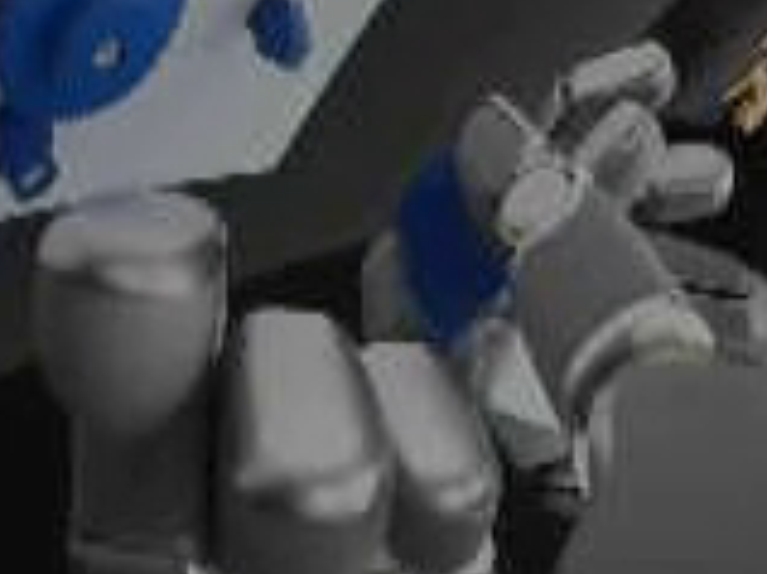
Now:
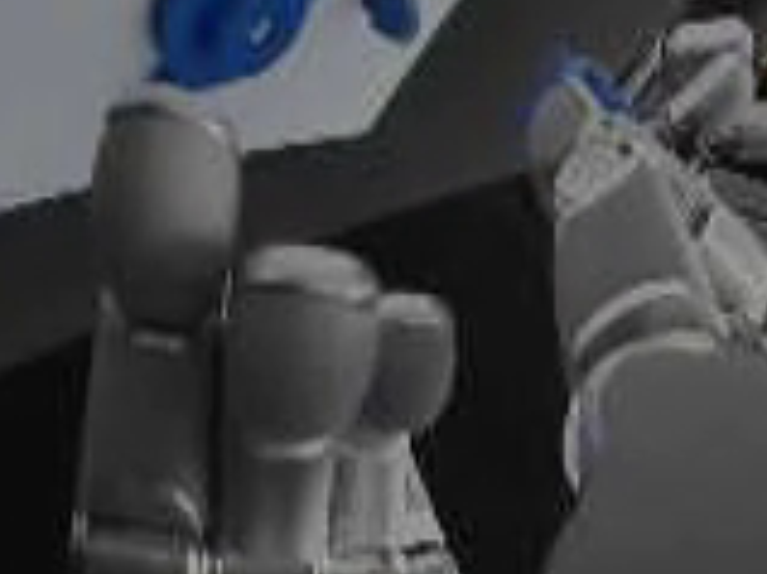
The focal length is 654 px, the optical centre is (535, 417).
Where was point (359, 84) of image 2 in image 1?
[254, 115]
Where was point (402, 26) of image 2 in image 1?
[293, 52]
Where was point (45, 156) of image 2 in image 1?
out of view
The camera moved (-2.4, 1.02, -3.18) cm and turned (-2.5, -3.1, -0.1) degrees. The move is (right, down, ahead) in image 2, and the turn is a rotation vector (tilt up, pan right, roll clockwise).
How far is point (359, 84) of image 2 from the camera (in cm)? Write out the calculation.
Match in image 1: (254, 115)
Lens distortion: too large to triangulate
Depth ≈ 30.6 cm
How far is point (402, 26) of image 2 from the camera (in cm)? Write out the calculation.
Match in image 1: (293, 52)
Lens distortion: too large to triangulate
Depth ≈ 24.1 cm
